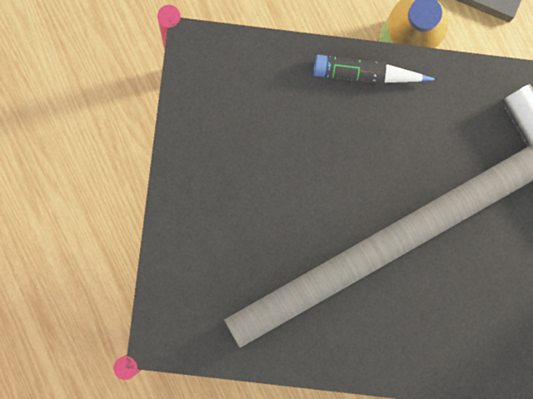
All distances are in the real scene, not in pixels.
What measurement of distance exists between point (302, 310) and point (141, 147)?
0.354 m

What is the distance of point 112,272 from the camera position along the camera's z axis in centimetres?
128.9

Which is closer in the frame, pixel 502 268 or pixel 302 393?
pixel 502 268

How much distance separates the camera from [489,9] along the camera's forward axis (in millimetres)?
1309

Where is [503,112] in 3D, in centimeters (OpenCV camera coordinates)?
(19.1, -7.0, 105.0)

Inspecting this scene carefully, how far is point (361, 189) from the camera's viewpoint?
1040 mm

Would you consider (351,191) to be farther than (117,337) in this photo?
No

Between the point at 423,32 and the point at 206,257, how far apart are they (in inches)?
12.71

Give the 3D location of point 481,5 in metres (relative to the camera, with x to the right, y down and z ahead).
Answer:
(0.216, -0.195, 1.306)

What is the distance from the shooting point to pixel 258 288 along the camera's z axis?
40.57 inches

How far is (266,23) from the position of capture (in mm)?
1316

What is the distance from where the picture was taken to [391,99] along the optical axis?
1.047 meters

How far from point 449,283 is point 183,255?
0.696ft

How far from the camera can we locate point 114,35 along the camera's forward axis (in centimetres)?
130.9

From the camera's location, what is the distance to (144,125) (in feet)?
4.274

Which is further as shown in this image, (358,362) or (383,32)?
(383,32)

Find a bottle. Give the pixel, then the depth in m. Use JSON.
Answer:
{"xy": [415, 23], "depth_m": 1.179}

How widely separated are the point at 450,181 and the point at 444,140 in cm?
3.3
